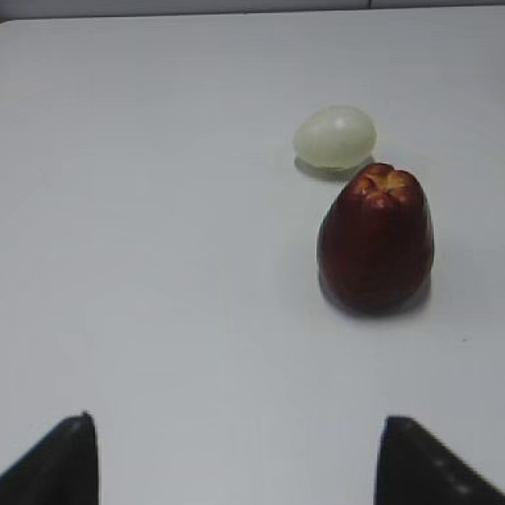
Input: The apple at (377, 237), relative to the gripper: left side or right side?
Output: Right.
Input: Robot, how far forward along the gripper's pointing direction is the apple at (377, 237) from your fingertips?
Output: 26.3 centimetres.
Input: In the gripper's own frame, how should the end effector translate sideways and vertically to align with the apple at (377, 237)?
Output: 8.6 centimetres to the right, 2.8 centimetres down.
